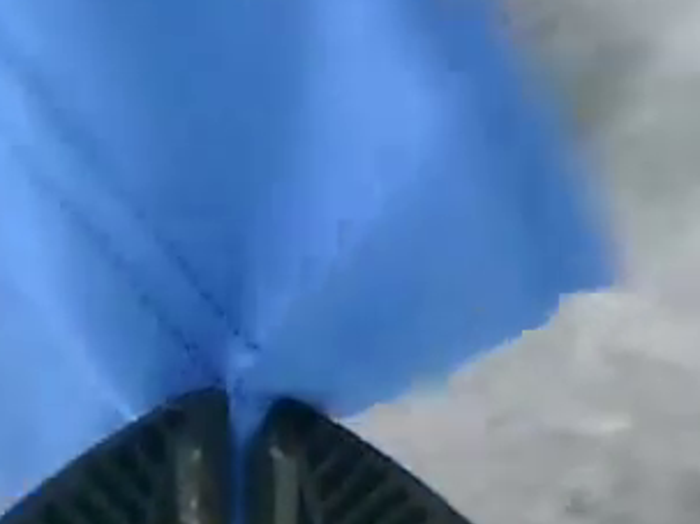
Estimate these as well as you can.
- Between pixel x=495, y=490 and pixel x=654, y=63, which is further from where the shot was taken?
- pixel x=495, y=490
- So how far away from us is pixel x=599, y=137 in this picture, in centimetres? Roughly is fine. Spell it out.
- sixteen centimetres
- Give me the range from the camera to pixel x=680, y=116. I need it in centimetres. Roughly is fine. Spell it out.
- fifteen centimetres
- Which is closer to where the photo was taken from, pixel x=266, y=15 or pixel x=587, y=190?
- pixel x=266, y=15
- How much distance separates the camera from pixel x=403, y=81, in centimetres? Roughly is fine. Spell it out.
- fourteen centimetres
